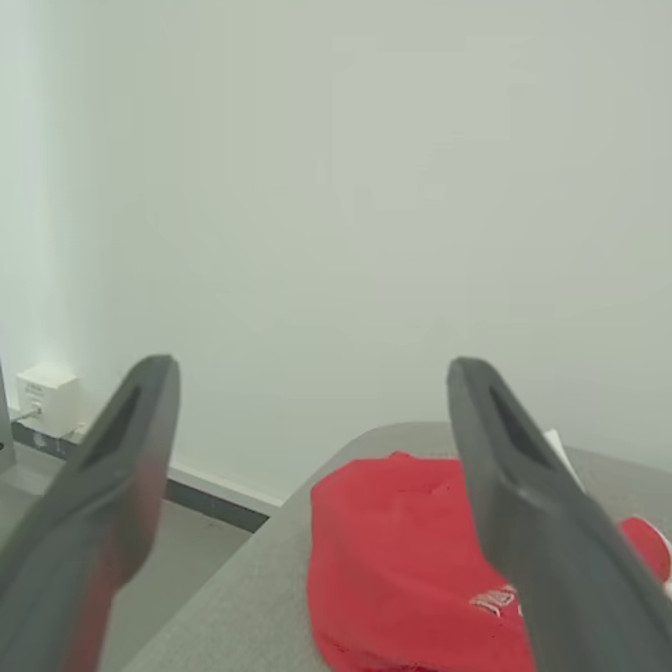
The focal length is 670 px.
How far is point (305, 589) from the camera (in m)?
0.358
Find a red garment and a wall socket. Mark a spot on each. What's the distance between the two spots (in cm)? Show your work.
Red garment: at (420, 635), depth ≈ 28.9 cm
Wall socket: at (45, 381), depth ≈ 103.3 cm
Gap across the image ≈ 44.4 cm
Depth gap = 103.3 − 28.9 = 74.4 cm
Distance = √(gap across the image² + depth gap²) = √(44.4² + 74.4²) = 86.6 cm
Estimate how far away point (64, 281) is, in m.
0.994
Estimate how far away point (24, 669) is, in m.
0.062
